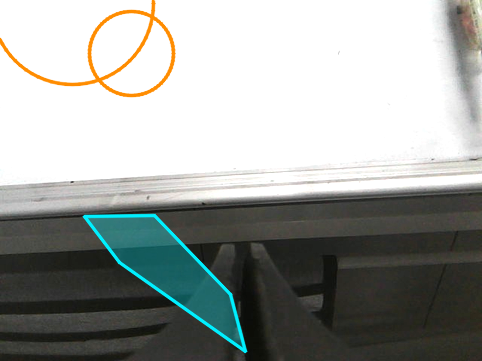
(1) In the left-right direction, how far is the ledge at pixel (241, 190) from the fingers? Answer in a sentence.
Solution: It comes to 0.2 centimeters right.
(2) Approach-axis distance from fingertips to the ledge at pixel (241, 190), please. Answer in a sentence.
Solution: The ledge at pixel (241, 190) is 10.8 centimeters ahead.
